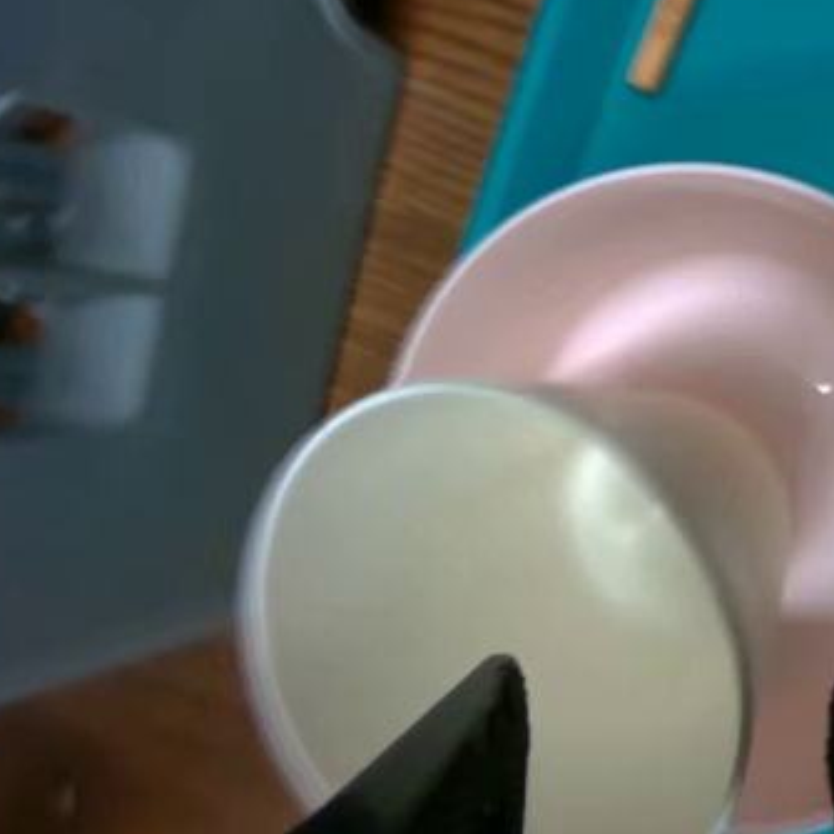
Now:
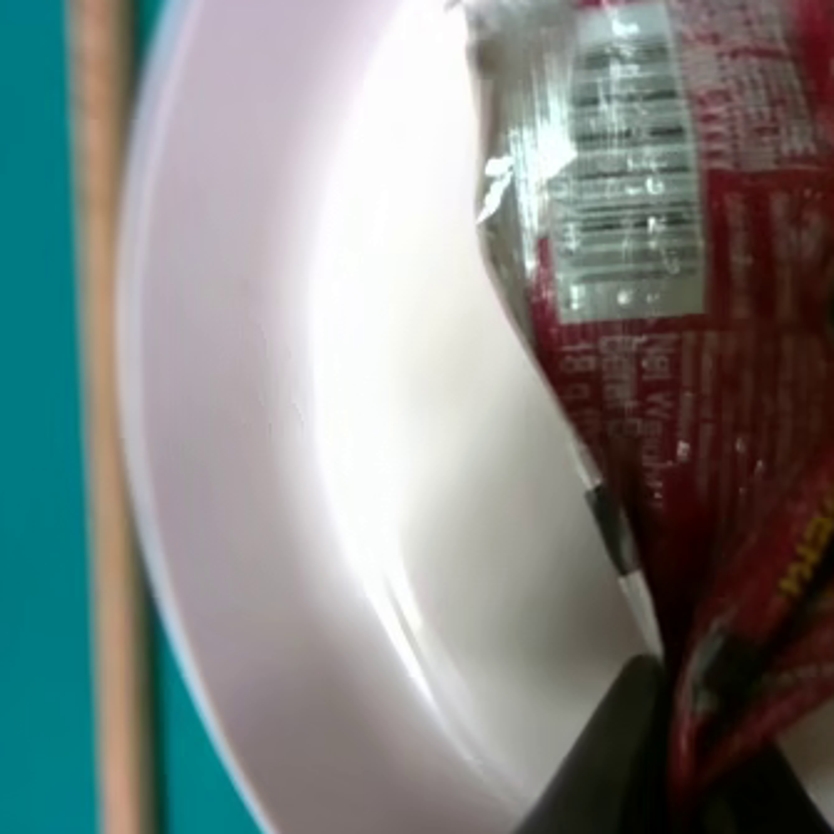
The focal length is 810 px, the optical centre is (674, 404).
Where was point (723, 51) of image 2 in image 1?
out of view
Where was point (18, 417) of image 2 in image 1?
out of view
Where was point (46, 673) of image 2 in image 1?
out of view
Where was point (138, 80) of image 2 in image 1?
out of view
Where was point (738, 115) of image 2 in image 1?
out of view
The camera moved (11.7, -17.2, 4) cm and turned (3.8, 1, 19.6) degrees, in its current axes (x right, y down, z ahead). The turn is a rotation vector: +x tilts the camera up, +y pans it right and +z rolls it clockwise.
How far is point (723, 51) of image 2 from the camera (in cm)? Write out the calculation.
Match in image 1: out of view, so can't triangulate
Depth ≈ 8.7 cm
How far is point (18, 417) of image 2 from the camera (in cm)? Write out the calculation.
Match in image 1: out of view, so can't triangulate
Depth ≈ 12.3 cm
